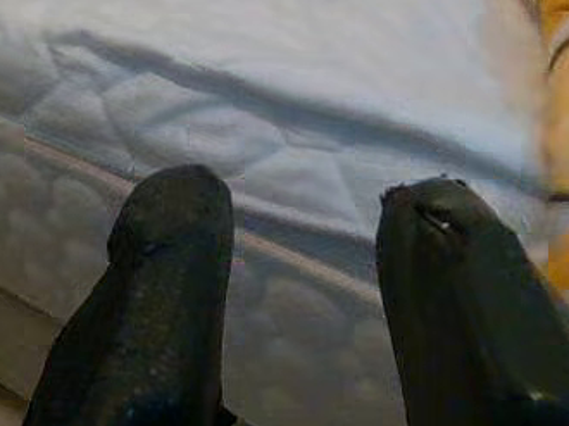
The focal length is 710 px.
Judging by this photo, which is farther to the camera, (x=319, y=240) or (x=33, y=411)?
(x=319, y=240)

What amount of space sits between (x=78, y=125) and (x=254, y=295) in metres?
0.186

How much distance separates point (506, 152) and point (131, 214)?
36.4cm

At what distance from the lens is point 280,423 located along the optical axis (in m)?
0.602

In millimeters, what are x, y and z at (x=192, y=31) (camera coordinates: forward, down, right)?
(508, -134, -69)

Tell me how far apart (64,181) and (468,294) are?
0.526m

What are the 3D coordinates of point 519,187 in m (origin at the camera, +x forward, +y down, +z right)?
(0.412, -0.015, 0.136)

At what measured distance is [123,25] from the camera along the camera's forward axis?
0.516 m

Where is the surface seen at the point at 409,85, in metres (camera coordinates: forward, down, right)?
(0.462, -0.084, 0.082)

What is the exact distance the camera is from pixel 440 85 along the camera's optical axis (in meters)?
0.462

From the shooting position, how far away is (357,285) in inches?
18.56

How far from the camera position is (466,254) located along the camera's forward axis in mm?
78

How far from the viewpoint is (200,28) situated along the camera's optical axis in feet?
1.680

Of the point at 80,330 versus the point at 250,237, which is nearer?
the point at 80,330

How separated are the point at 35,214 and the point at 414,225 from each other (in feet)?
1.850

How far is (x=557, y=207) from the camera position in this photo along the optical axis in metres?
0.390

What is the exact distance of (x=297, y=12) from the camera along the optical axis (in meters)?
0.531

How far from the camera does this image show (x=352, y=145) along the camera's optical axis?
450 mm

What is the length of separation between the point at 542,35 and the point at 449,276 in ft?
1.439

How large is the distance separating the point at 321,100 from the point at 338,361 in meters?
0.190
